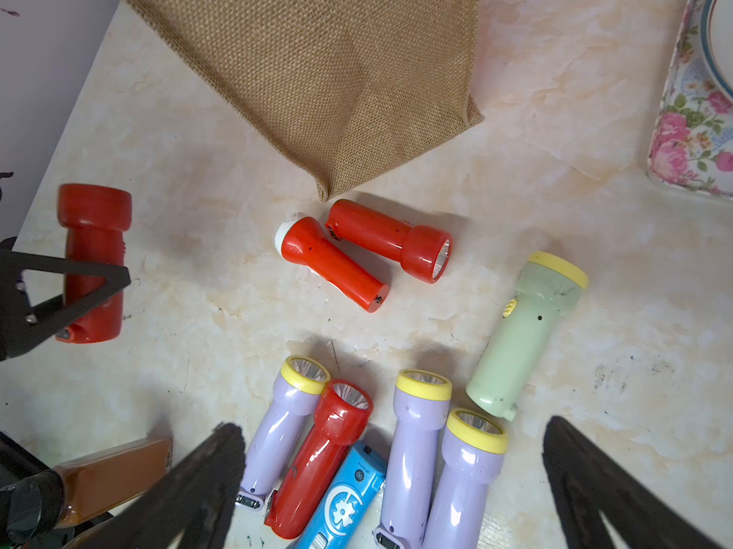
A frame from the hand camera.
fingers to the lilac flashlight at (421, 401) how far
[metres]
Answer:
About 0.151m.
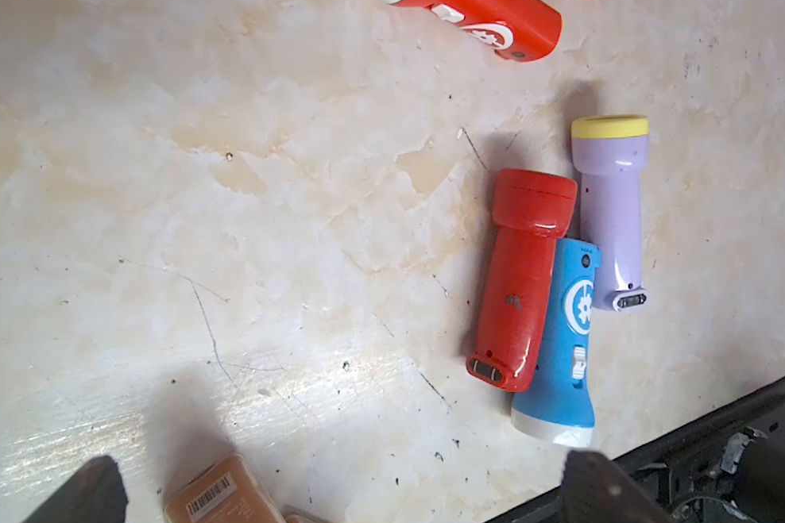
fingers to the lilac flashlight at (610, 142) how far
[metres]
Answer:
About 0.304m.
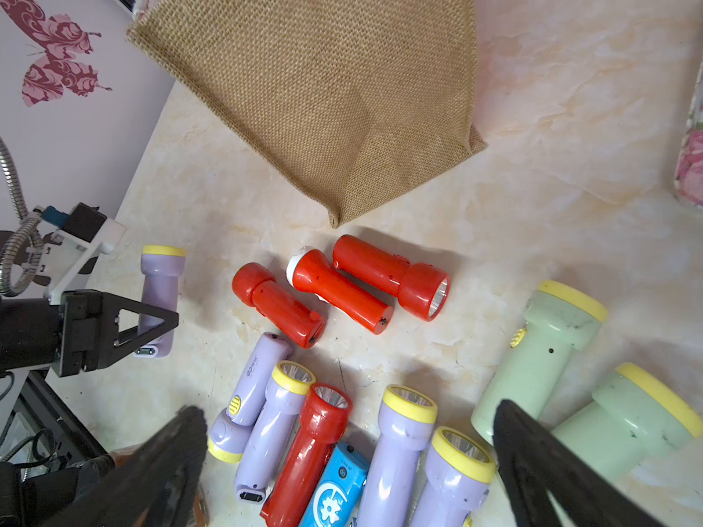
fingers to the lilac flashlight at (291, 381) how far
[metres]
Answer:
About 0.215m.
